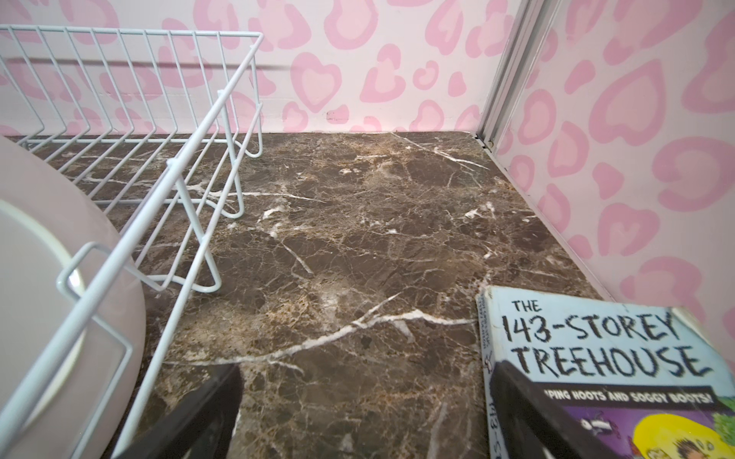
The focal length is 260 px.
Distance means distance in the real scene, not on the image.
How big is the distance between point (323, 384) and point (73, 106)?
1.645 ft

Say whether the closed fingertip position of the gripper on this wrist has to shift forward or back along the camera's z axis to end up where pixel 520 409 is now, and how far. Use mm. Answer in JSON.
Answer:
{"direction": "back", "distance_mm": 19}

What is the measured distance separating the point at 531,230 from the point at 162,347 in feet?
1.04

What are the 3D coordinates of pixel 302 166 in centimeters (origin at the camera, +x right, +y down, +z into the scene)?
(-8.0, -7.7, 33.0)

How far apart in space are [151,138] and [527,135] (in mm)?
548

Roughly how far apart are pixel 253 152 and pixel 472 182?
0.948ft

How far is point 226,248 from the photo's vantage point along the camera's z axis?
0.24 metres

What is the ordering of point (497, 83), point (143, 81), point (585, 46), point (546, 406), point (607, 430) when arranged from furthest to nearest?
point (497, 83)
point (143, 81)
point (585, 46)
point (607, 430)
point (546, 406)

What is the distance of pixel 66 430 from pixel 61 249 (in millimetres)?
80

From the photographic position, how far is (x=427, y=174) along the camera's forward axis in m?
0.33

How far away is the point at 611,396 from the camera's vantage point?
0.15 m

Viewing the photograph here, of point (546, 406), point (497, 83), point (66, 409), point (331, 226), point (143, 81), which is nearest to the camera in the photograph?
point (546, 406)

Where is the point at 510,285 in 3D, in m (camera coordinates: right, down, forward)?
(0.128, 0.046, 0.227)

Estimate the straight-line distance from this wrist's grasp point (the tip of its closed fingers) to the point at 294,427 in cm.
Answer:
9.2

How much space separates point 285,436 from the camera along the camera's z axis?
0.488 ft

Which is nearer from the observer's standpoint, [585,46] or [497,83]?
[585,46]

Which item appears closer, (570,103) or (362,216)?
(362,216)

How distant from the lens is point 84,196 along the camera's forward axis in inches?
6.46

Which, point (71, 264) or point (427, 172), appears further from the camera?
point (427, 172)

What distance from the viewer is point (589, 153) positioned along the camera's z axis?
30.6cm

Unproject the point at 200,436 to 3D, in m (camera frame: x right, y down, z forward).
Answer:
(-0.048, 0.056, 0.074)

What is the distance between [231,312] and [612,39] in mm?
454

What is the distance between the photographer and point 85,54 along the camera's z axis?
32.8 cm

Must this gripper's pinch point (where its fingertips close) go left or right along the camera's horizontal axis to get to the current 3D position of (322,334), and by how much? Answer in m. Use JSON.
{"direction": "left", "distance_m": 0.030}

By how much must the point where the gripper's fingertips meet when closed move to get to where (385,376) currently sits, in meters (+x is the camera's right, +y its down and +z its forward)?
(0.015, 0.042, 0.078)

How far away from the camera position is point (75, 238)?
0.461ft

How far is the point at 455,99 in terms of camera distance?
0.43 m
